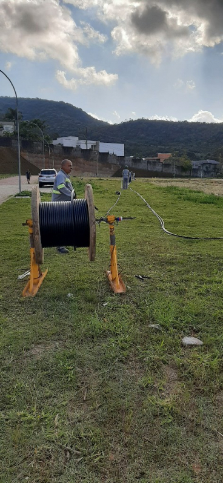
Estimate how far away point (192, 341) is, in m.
3.168
